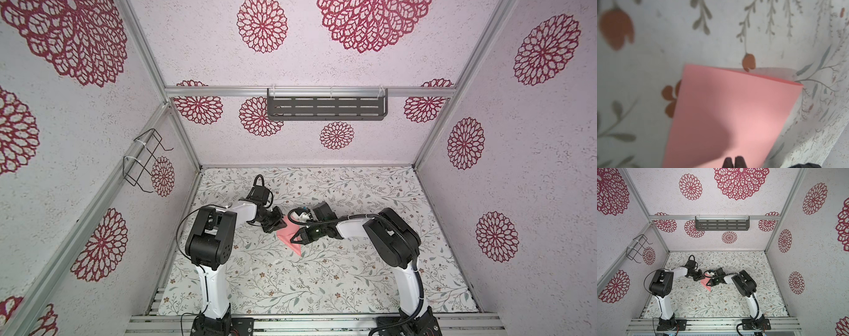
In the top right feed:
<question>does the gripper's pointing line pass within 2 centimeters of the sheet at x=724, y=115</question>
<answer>no</answer>
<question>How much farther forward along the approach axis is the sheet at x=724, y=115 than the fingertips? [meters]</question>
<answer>0.006 meters</answer>
